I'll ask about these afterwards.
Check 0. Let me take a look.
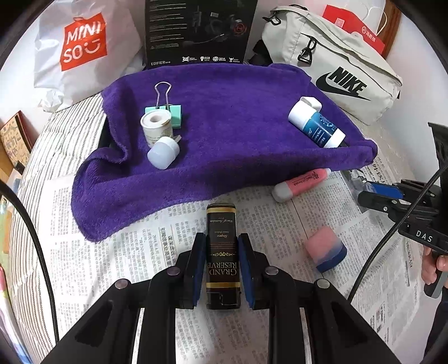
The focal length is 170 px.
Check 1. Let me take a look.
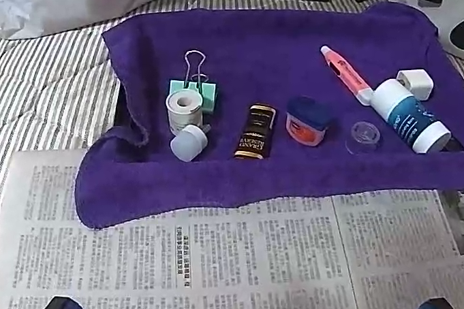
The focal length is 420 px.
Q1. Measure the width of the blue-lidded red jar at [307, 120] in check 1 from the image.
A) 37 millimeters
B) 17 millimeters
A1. A

